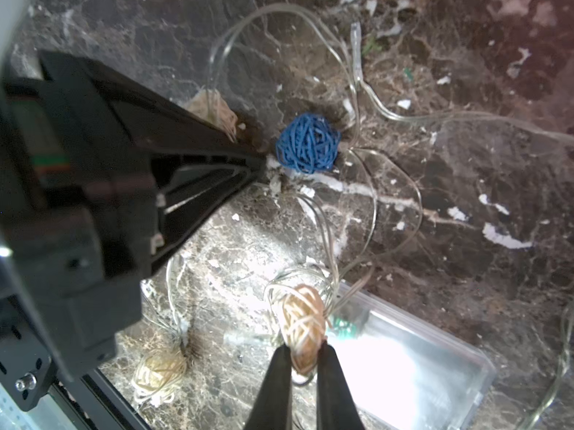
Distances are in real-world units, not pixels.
distance from point (570, 252) to point (269, 155): 157 mm
real distance point (543, 248) to point (479, 351): 56 mm
point (424, 144) camera distance: 124 mm
point (543, 248) observed depth: 109 mm
distance from point (386, 371) to point (62, 59): 192 mm
point (62, 59) observed depth: 89 mm
camera-to-point (570, 252) distance: 105 mm
